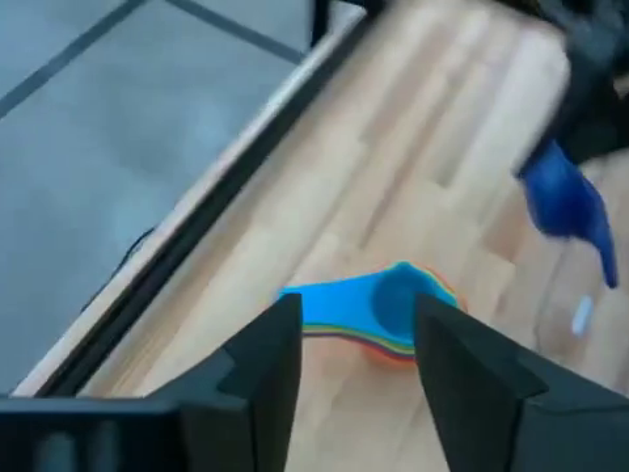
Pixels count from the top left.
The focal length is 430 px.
Operator: How far from the camera would you say the point at <198, 88> is in metres? No need to be exact. Leave out the unit.
Robot: 1.6
Operator: How far from the camera would you say the point at <203, 184> is in metres? No need to be exact. Leave out the unit.
Robot: 0.4
Operator: How far from the camera would you say the point at <316, 258> is in metres? No need to be exact. Leave out the unit.
Robot: 0.4
Operator: How far from the camera would you say the point at <556, 249> is in metres? No need to be exact. Leave out the unit.
Robot: 0.4
Operator: How far from the camera would you say the point at <98, 95> is in metres? No need to be exact. Leave out the unit.
Robot: 1.6
